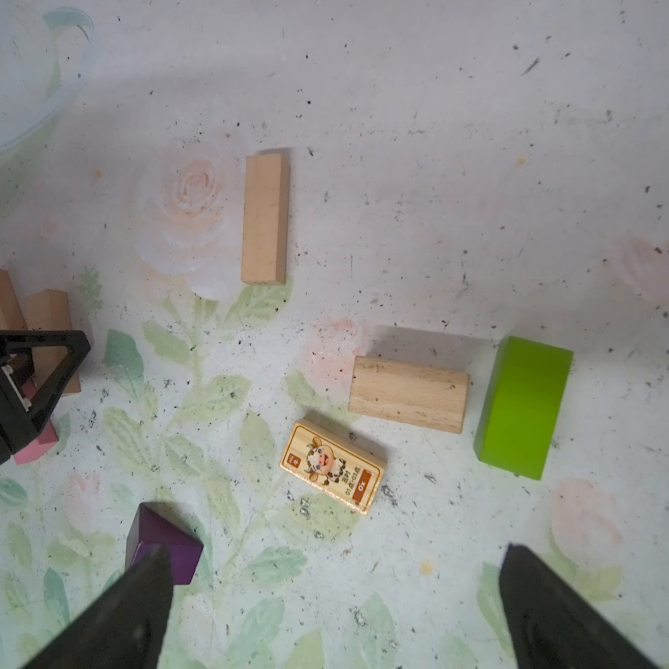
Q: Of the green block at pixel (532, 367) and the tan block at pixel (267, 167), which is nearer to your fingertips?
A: the green block
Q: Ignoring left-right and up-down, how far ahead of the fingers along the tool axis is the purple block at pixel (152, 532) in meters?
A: roughly 0.112 m
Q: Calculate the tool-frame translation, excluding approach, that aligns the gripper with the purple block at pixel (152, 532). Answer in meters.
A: left: 0.120 m; down: 0.123 m
